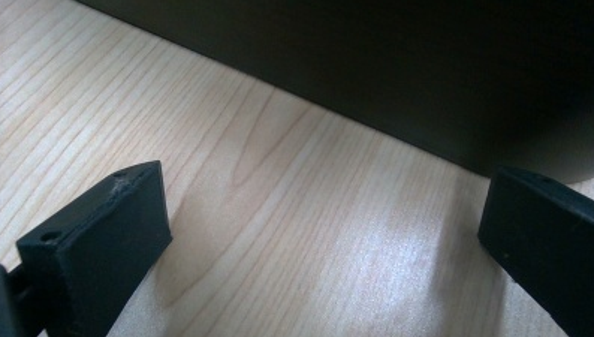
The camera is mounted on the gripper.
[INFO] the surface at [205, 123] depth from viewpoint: 111 mm
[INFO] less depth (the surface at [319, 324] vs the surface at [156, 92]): The surface at [319, 324]
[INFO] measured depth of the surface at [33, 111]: 111 mm
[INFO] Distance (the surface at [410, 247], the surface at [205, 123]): 77 mm
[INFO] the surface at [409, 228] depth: 97 mm
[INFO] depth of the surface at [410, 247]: 95 mm
